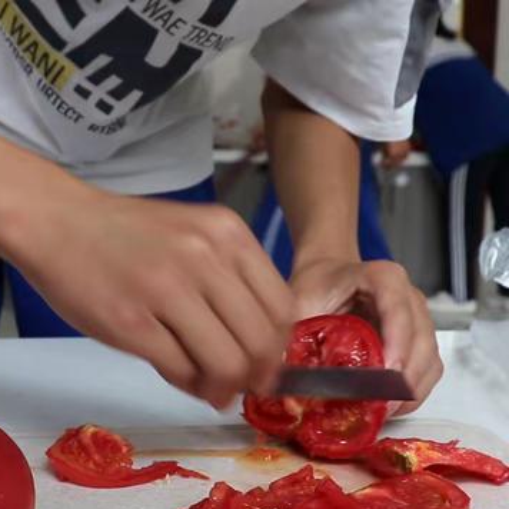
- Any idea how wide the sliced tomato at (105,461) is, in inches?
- 1.1 inches
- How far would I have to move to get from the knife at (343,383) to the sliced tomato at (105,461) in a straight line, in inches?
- 4.8 inches
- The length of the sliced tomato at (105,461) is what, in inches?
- 3.1 inches
